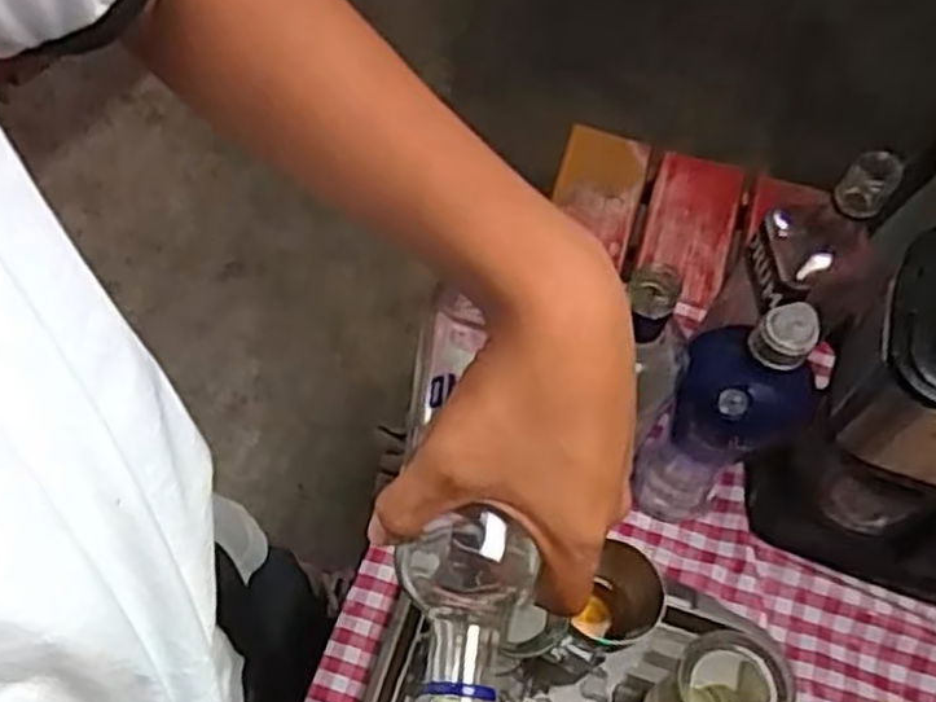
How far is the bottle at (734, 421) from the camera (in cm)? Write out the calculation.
Edges: (777, 304), (675, 522)
True size: about 17.3 cm
Size in pixels = sqrt((777 - 675)^2 + (522 - 304)^2) = 241 px
Focal length: about 920 px
Distance = focal length * true size / size in pixels = 920 * 17.3 / 241 = 66.0 cm
